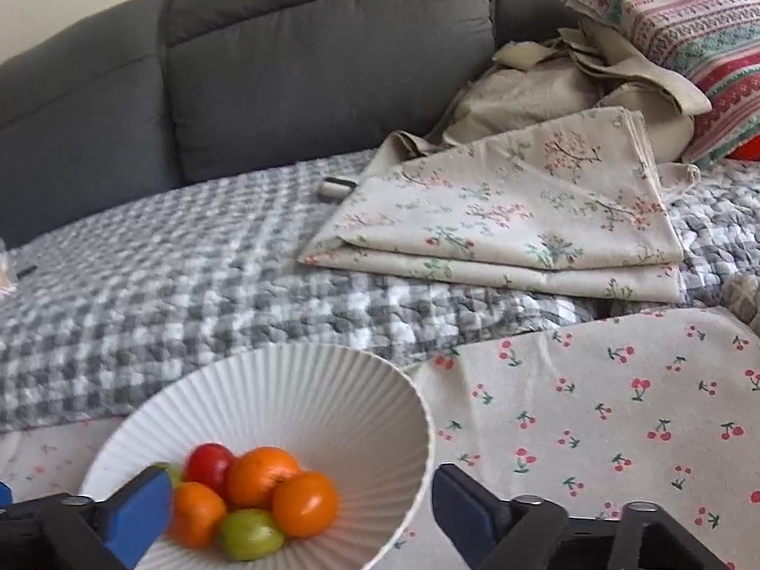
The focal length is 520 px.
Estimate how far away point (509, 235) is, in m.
0.384
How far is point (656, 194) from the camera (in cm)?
34.3
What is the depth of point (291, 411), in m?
0.344
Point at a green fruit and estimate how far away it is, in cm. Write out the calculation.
Position in the image: (252, 533)
Opposite edges: (234, 512), (263, 558)
Span in the image = sqrt((263 - 234)^2 + (558 - 512)^2) = 54 px
True span ≈ 2.8 cm
Distance from the camera = focal length * true span / span in the image = 520 * 2.8 / 54 = 27.0 cm
